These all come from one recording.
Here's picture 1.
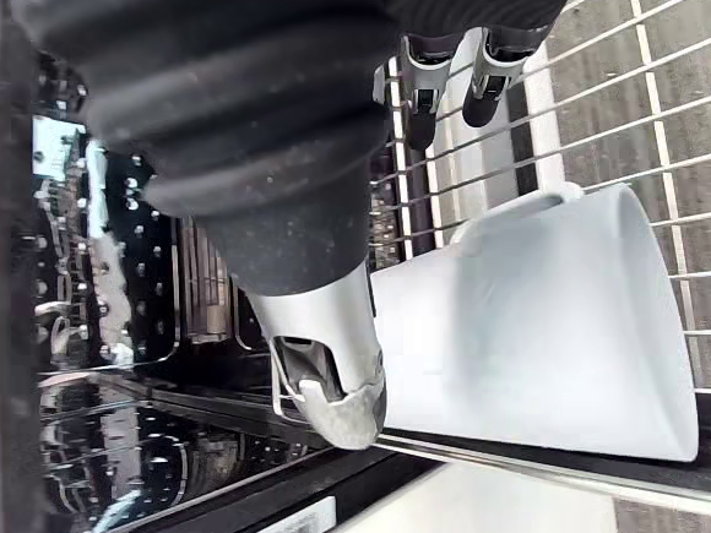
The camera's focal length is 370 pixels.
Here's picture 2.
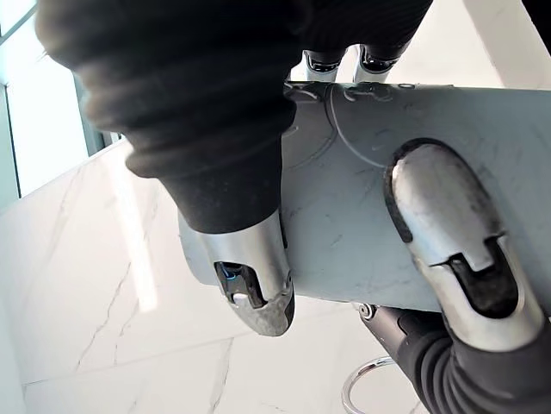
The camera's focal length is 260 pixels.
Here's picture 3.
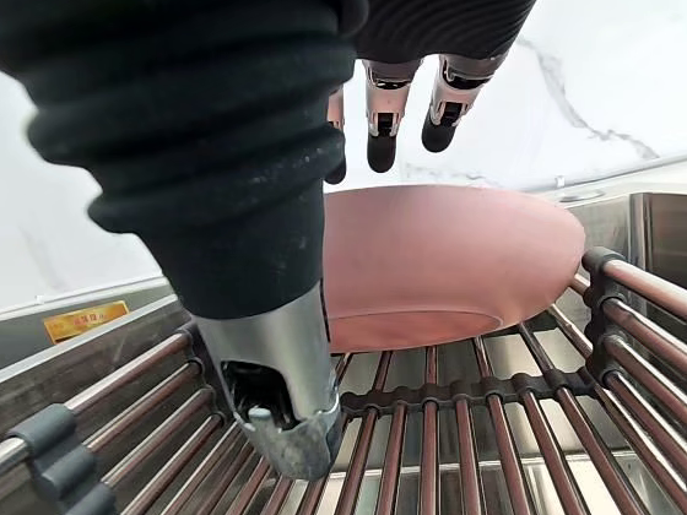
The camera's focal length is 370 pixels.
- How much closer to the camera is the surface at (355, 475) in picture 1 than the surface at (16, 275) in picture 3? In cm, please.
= 30
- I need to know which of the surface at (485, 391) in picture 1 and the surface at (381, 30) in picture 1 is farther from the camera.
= surface at (485, 391) in picture 1
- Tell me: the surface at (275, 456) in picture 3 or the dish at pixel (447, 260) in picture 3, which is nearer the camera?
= surface at (275, 456) in picture 3
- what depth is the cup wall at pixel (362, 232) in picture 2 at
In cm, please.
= 8
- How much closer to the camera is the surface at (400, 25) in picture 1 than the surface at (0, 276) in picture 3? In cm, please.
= 50
